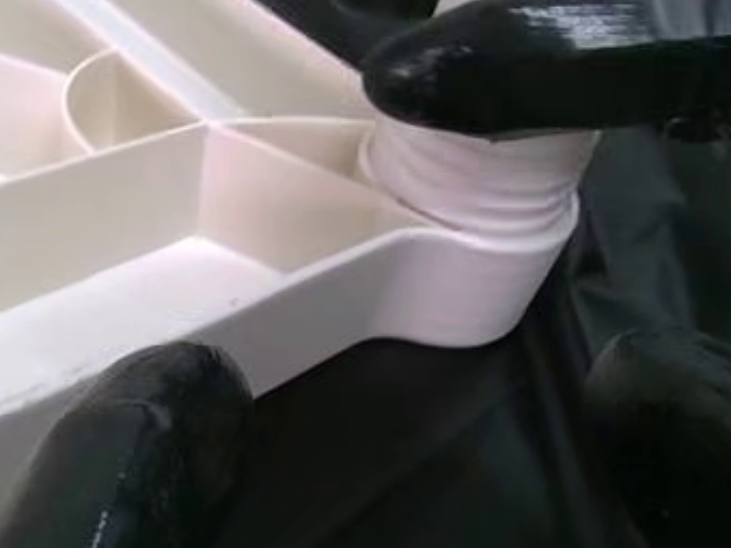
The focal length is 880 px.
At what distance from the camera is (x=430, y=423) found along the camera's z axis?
0.638 ft

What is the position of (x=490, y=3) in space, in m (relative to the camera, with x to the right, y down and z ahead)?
(0.020, -0.043, 0.141)

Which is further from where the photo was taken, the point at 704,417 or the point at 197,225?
the point at 197,225

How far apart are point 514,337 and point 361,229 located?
51 mm

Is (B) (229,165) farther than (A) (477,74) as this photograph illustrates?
Yes

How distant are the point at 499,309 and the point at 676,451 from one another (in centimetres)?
13.2

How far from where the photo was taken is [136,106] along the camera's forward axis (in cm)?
22.4

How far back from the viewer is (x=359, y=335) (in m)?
0.200

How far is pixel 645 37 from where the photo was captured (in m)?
0.142

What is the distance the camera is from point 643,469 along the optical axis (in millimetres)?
86

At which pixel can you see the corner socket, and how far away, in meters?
(471, 290), 0.204 meters

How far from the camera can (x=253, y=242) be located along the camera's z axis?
21.0 cm

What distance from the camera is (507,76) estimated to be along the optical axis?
5.54 inches

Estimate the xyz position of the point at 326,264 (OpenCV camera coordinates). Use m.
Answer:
(-0.008, -0.002, 0.166)

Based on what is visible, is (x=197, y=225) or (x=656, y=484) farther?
(x=197, y=225)

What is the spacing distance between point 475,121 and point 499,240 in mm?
56

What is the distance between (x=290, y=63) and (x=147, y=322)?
0.091m

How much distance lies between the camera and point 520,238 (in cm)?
19.9
